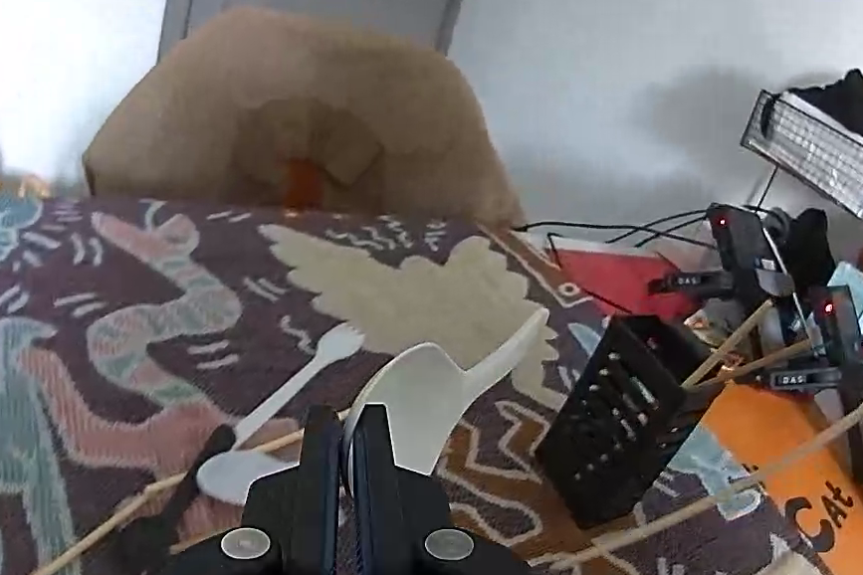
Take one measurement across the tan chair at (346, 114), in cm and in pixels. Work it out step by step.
Physical span ≈ 47.8 cm
Edges: (123, 97), (485, 125)
Span in the image = √((485 - 123)² + (125 - 97)²) = 363 px
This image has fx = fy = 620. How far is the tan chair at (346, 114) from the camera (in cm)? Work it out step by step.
Distance = focal length · physical span / span in the image = 620 · 47.8 / 363 = 81.6 cm
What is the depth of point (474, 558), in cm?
7.6
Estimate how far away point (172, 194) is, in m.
0.759
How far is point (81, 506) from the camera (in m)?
0.283
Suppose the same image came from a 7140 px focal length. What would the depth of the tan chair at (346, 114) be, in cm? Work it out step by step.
Distance = focal length · physical span / span in the image = 7140 · 47.8 / 363 = 940.2 cm
